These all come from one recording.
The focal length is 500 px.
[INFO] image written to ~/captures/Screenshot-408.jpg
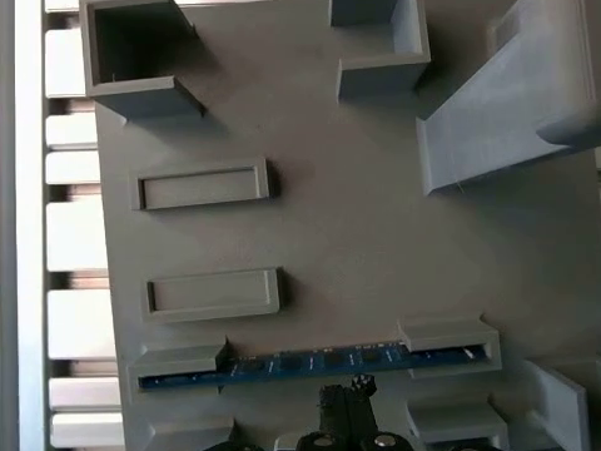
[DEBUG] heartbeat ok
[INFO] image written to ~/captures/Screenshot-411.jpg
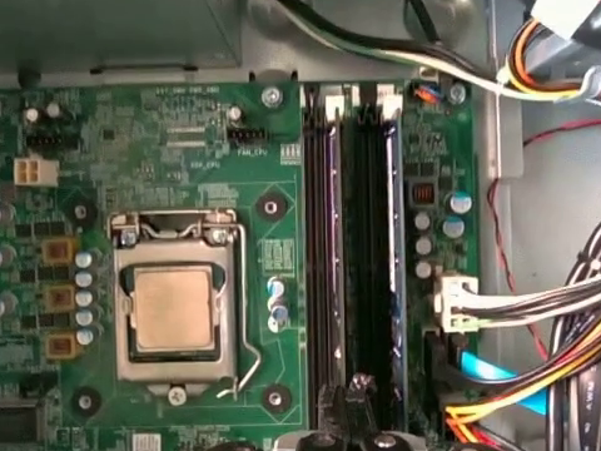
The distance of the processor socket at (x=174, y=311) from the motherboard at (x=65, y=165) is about 7.3 centimetres.
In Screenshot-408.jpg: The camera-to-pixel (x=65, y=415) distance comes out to 22.7 centimetres.
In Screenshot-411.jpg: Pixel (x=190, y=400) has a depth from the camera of 19.9 centimetres.
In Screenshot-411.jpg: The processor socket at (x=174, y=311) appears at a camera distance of 19.3 centimetres.
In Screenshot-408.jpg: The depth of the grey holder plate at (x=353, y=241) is 21.5 centimetres.
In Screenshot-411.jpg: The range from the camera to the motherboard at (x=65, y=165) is 19.8 centimetres.
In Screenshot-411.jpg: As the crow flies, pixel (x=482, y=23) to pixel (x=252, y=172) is 11.5 centimetres.
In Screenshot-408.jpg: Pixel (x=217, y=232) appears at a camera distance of 21.7 centimetres.
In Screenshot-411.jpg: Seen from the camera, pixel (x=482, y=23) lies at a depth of 20.3 centimetres.
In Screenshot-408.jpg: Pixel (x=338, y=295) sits 21.5 centimetres from the camera.
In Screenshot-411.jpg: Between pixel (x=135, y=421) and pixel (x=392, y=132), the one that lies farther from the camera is pixel (x=135, y=421).
